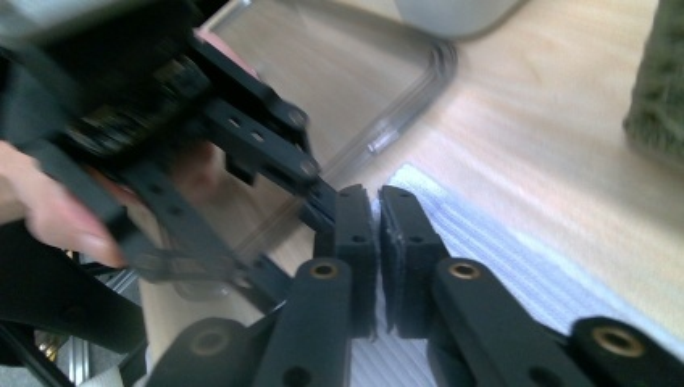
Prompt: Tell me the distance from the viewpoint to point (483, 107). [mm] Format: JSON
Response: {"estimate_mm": 170}

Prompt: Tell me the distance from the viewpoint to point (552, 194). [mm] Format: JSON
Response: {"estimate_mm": 135}

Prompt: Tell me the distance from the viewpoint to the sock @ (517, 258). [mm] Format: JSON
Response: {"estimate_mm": 129}

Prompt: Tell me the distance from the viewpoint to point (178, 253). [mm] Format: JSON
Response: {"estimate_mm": 114}

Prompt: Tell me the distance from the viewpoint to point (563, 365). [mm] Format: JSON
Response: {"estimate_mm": 47}

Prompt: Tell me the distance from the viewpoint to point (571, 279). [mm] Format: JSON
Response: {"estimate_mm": 118}

